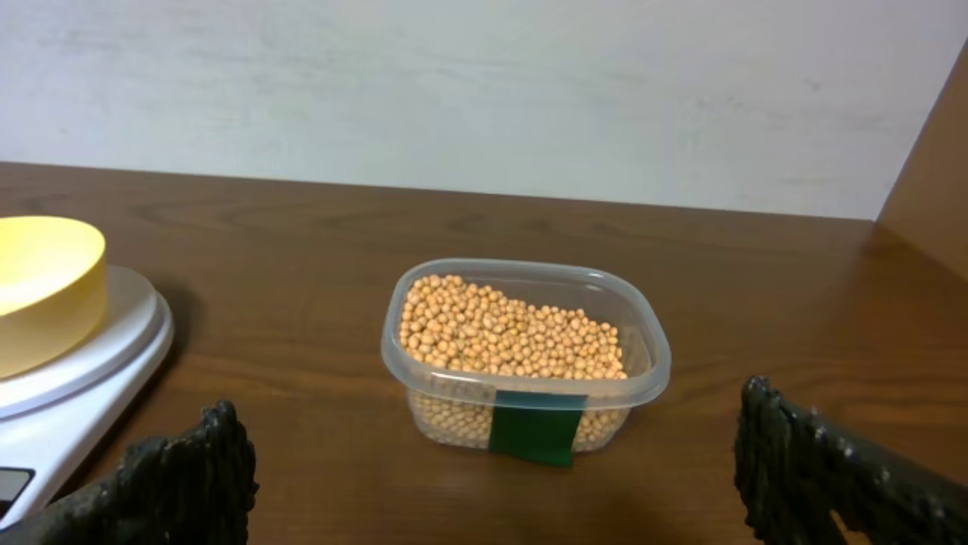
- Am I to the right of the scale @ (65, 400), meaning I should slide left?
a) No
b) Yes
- b) Yes
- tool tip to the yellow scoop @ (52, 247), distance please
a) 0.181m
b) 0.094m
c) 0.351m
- c) 0.351m
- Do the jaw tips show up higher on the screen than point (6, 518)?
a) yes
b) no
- a) yes
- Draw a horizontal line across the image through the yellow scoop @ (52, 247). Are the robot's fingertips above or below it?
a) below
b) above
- a) below
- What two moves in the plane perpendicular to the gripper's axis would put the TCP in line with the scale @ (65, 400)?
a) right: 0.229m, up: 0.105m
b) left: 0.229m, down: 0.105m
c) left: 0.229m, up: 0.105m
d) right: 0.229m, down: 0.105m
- b) left: 0.229m, down: 0.105m
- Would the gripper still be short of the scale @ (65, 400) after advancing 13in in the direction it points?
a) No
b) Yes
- a) No
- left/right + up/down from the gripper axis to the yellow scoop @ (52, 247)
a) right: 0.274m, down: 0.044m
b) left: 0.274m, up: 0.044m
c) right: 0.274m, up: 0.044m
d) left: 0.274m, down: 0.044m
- d) left: 0.274m, down: 0.044m
